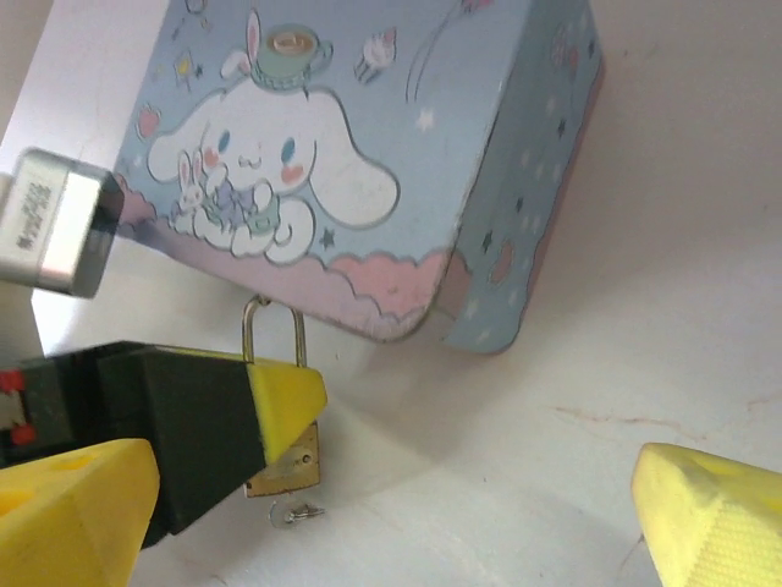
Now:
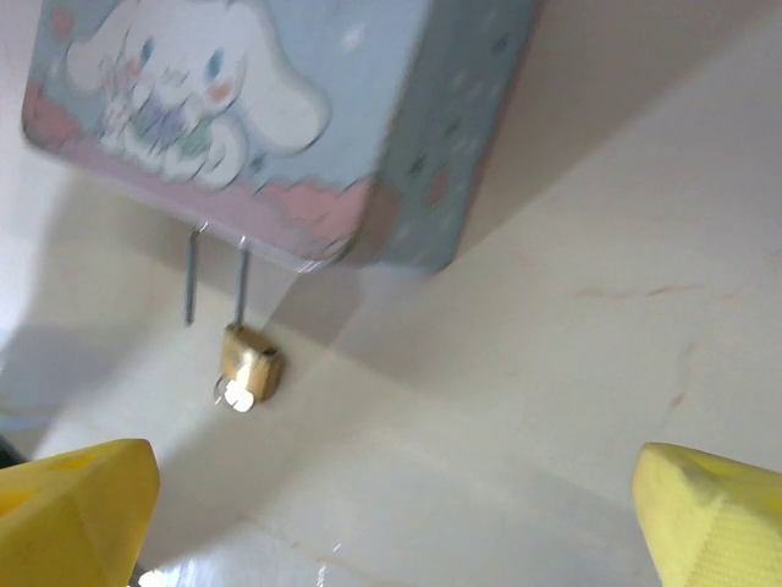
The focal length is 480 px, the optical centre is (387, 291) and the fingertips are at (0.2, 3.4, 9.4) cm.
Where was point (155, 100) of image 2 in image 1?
[228, 186]
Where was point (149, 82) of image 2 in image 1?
[223, 170]
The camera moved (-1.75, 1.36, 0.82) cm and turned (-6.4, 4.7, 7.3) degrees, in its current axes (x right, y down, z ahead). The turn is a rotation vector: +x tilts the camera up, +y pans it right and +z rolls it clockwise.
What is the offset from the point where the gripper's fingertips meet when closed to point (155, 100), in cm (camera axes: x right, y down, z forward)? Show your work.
Match in image 1: (228, 186)
Lens distortion: small
With the camera's turn undone = (228, 186) rotated by (6.4, -4.7, -7.3) degrees = (161, 149)
Parallax in y = 149 - 100 = 49 px
Pixels from centre = 149 - 291 = -142 px
Depth = (focal length · move down - pixels from centre · move ahead) / parallax = (480 · 1.36 - (-142) · 0.82) / 49 = (652.8 - (-116.44)) / 49 = 769.24 / 49 = 15.7 cm
Right of the camera = (x - centre x) · depth / focal length = (155 - 387) · 15.7 / 480 = -7.6 cm
Down from the camera = (y - centre y) · depth / focal length = (100 - 291) · 15.7 / 480 = -6.2 cm
From the fingertips = (right, down, depth) - fingertips = (-7.6, -6.2, 15.7) - (0.2, 3.4, 9.4) = (-7.8, -9.6, 6.3) cm
Between the fingers? no
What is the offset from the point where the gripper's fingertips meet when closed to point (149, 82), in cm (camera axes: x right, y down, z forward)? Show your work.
Match in image 1: (223, 170)
Lens distortion: small
With the camera's turn undone = (223, 170) rotated by (6.4, -4.7, -7.3) degrees = (152, 132)
Parallax in y = 132 - 82 = 50 px
Pixels from centre = 132 - 291 = -159 px
Depth = (focal length · move down - pixels from centre · move ahead) / parallax = (480 · 1.36 - (-159) · 0.82) / 50 = (652.8 - (-130.38)) / 50 = 783.18 / 50 = 15.7 cm
Right of the camera = (x - centre x) · depth / focal length = (149 - 387) · 15.7 / 480 = -7.8 cm
Down from the camera = (y - centre y) · depth / focal length = (82 - 291) · 15.7 / 480 = -6.8 cm
From the fingertips = (right, down, depth) - fingertips = (-7.8, -6.8, 15.7) - (0.2, 3.4, 9.4) = (-8.0, -10.2, 6.3) cm
Between the fingers? no
